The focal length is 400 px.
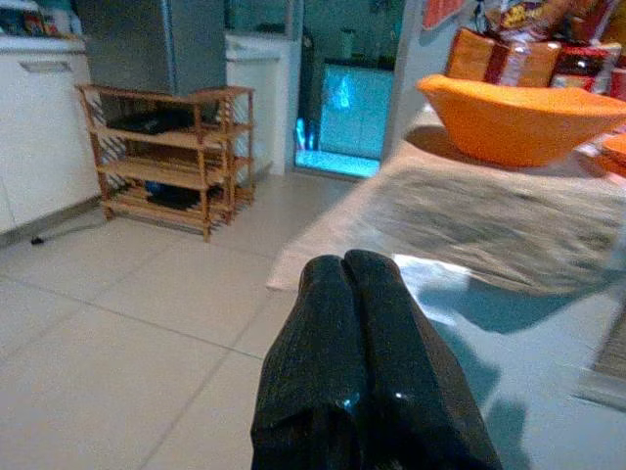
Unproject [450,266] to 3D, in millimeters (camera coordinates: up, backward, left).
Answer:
(-28, -341, -114)

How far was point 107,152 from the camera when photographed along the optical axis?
155.6cm

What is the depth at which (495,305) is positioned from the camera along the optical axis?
35.8 cm

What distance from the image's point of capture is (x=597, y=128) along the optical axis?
0.29 meters

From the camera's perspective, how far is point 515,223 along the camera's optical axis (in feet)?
1.01

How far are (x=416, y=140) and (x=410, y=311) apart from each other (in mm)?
339

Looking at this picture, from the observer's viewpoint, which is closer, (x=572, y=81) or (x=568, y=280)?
(x=568, y=280)

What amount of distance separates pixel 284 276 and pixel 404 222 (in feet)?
0.37

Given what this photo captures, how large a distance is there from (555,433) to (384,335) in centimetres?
44.5

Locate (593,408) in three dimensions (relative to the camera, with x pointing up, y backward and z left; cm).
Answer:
(-16.4, -37.5, -26.0)

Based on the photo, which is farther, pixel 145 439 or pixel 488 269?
pixel 145 439

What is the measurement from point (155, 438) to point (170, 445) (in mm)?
38

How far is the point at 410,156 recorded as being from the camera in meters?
0.33

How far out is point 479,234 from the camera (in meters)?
0.32

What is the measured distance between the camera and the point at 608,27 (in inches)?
22.91

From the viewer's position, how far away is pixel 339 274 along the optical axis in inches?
3.29

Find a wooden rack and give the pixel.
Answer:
(161, 146)

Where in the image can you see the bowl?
[519,102]

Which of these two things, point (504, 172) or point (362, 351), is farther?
point (504, 172)
